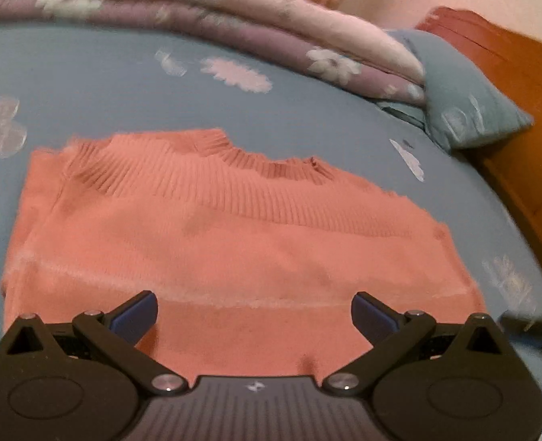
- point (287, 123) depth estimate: 0.460 m
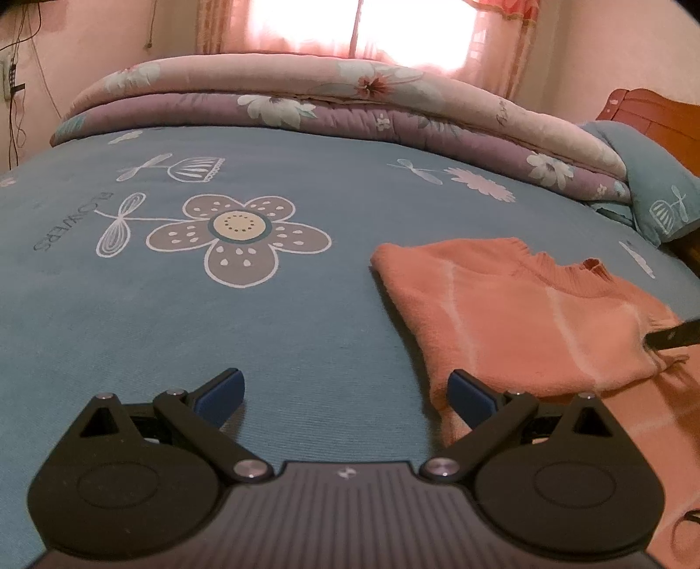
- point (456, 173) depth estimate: 0.577 m
